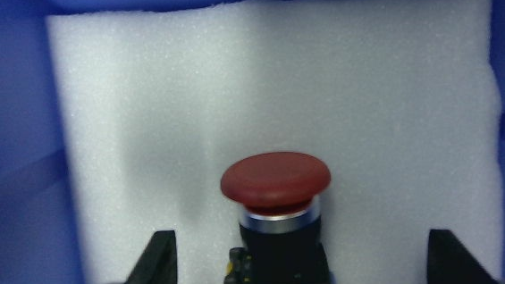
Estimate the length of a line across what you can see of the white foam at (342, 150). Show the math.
Physical span ≈ 17.1 cm
Endpoints: (71, 173), (497, 138)
Apparent span = √((497 - 71)² + (173 - 138)²) = 427 px
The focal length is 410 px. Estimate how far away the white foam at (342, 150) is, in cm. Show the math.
Depth = focal length · physical span / apparent span = 410 · 17.1 / 427 = 16.4 cm
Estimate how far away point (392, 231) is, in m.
0.170
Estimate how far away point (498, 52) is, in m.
0.157
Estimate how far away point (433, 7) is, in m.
0.159
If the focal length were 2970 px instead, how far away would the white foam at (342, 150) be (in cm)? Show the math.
Depth = focal length · physical span / apparent span = 2970 · 17.1 / 427 = 118.9 cm
